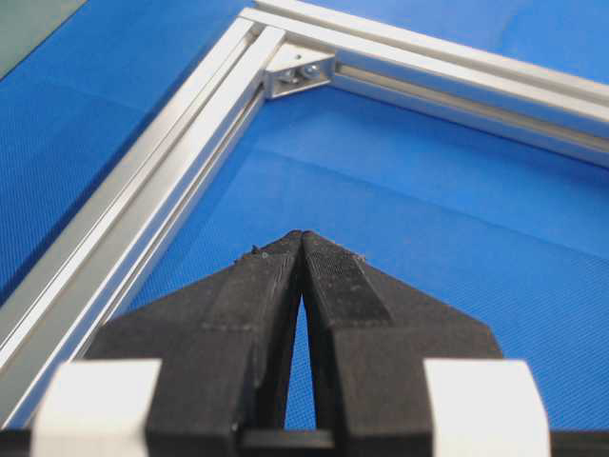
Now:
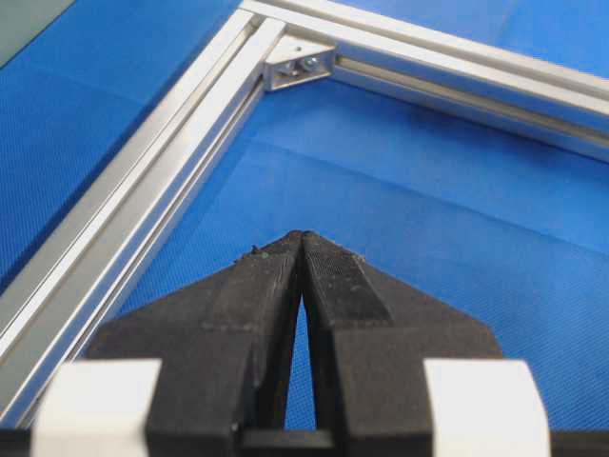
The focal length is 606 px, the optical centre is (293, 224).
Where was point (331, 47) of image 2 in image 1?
[331, 54]
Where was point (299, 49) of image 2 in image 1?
[299, 56]
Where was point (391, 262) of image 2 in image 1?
[392, 269]
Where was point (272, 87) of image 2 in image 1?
[272, 94]
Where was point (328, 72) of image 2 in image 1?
[328, 80]
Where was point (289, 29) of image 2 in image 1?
[289, 37]
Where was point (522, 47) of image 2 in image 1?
[522, 53]
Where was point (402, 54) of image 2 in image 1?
[401, 62]
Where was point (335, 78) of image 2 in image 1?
[335, 86]
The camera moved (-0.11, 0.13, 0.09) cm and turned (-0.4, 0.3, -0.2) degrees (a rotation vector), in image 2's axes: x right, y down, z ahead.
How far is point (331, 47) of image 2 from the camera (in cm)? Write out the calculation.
In image 1: (331, 54)
Lens distortion: small
Without the rotation = (331, 54) rotated by (0.4, -0.3, 0.2) degrees = (328, 50)
Disparity in x = 328 - 331 = -3 px, too small to triangulate
Depth ≈ 31.6 cm
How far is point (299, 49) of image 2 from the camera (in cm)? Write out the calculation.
In image 1: (299, 56)
Lens distortion: small
Without the rotation = (299, 56) rotated by (0.4, -0.3, 0.2) degrees = (296, 51)
Disparity in x = 296 - 299 = -3 px, too small to triangulate
Depth ≈ 31.6 cm
